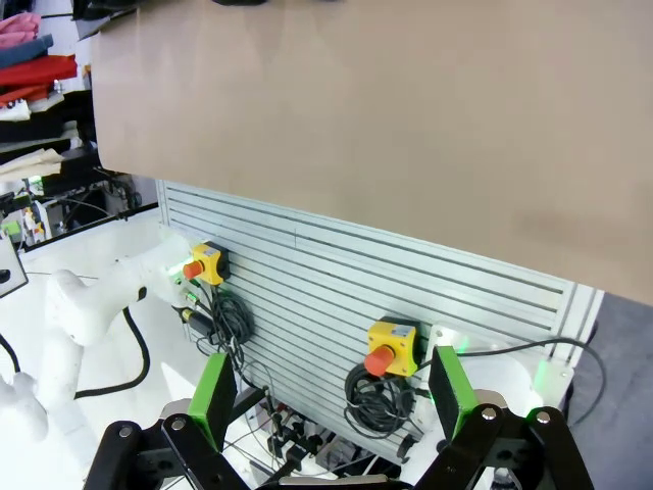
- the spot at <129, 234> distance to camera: 117 centimeters.
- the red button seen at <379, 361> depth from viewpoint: 55 centimeters.
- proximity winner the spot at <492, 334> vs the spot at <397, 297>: The spot at <492, 334>.
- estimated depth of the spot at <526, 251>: 33 centimeters.
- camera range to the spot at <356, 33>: 35 centimeters.
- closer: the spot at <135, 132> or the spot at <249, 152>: The spot at <249, 152>.
